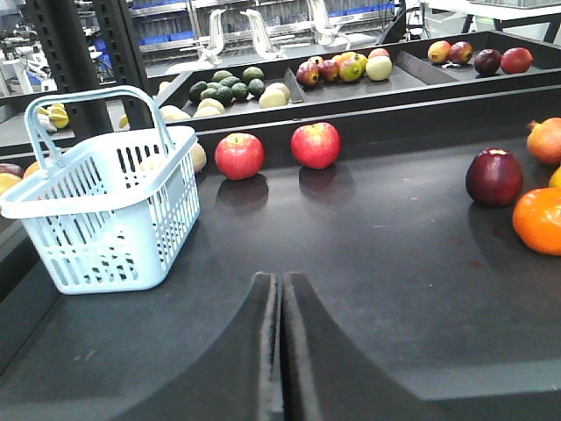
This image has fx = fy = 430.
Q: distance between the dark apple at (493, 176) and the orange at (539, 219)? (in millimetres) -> Somewhere around 118 millimetres.
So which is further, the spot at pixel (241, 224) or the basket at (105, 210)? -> The spot at pixel (241, 224).
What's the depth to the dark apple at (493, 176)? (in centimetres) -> Around 62.6 centimetres.
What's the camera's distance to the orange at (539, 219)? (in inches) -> About 20.5 inches from the camera.
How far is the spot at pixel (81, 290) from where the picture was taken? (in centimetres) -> Looks like 59.3 centimetres.
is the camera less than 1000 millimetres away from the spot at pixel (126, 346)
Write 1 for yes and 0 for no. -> 1
